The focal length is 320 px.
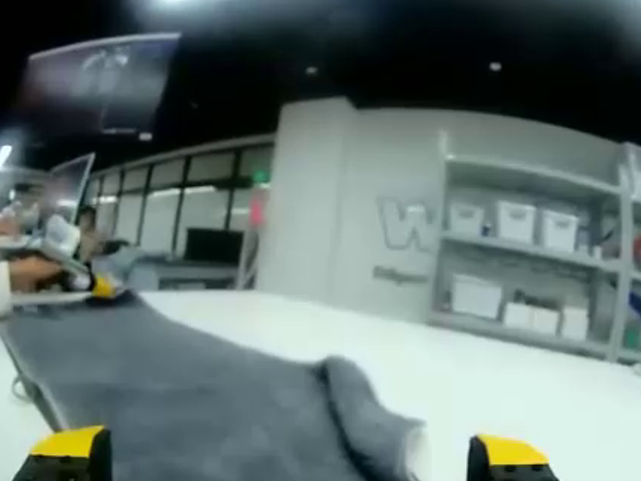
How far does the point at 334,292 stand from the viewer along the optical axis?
291.8 cm

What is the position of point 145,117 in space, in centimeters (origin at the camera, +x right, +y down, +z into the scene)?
(-43.6, -33.9, 70.0)

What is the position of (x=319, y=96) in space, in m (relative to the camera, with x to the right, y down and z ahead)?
(0.030, -1.525, 3.148)

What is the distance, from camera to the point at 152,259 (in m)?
2.44

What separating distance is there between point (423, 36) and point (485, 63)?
524 mm

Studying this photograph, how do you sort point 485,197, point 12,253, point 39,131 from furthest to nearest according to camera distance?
point 485,197, point 39,131, point 12,253

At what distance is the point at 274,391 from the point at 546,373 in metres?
0.64

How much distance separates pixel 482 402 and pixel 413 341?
37.3 cm

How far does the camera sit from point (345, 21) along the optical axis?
2031mm

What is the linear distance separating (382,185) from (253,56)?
1.69 metres

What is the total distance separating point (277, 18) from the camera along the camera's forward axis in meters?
2.05

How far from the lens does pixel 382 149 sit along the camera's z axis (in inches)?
116.37

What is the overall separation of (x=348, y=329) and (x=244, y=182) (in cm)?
360.1

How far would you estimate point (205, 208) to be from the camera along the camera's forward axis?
4276 mm

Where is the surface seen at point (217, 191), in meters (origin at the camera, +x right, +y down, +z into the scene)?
(-1.395, -0.704, 4.232)

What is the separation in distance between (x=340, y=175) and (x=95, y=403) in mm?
2918

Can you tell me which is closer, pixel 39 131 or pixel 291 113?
pixel 39 131

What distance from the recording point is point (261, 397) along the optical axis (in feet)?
0.98

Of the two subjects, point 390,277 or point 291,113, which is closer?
point 390,277

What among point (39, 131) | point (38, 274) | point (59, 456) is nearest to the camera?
point (59, 456)

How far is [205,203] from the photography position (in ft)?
14.06

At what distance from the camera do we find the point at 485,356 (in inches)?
25.97

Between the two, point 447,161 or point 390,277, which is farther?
point 390,277
